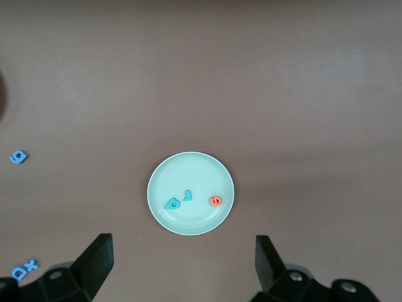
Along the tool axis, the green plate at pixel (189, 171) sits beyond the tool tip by 401 millimetres.
